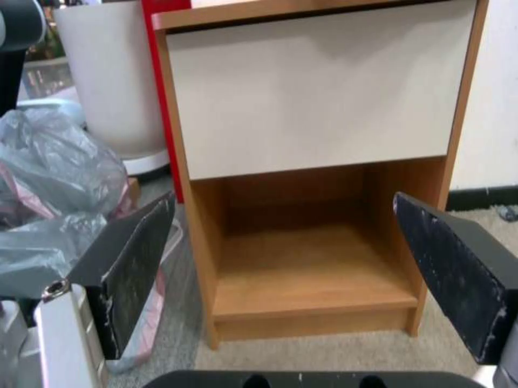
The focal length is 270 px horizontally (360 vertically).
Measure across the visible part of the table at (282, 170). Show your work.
True size ≈ 38.2 cm
Opposite edges: (179, 177), (453, 161)
Apparent size = sqrt((453 - 179)^2 + (177 - 161)^2) = 274 px
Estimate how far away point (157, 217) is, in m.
0.105
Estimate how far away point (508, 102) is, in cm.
62.9
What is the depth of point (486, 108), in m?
0.635
